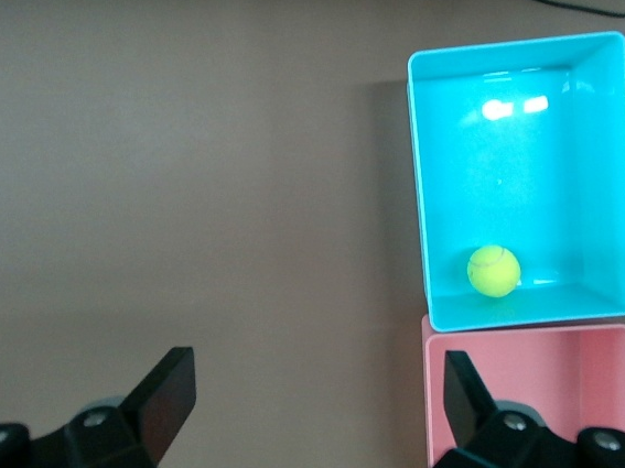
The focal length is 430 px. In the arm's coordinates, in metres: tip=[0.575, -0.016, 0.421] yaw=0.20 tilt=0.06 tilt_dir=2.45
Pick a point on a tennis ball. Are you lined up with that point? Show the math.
Tennis ball: pixel (494, 267)
Where the gripper would land: (352, 227)
Gap right in the picture ≈ 0.185 m
Gap up in the picture ≈ -0.048 m
Picture right, in the arm's axes = (cos(yaw), sin(yaw)) = (cos(0.20), sin(0.20)) = (0.980, 0.199)
Picture up, in the arm's axes = (-sin(yaw), cos(yaw)) = (-0.199, 0.980)
Move = gap right × picture right + gap up × picture up = 0.185 × (0.980, 0.199) + (-0.048) × (-0.199, 0.980) = (0.191, -0.010) m
New position = tip + move = (0.575, -0.016) + (0.191, -0.010) = (0.766, -0.026) m
Length of the move = √(0.191² + (-0.010)²) = 0.191 m
Lined up (within 0.02 m)? 0.191 ≥ 0.02, so no
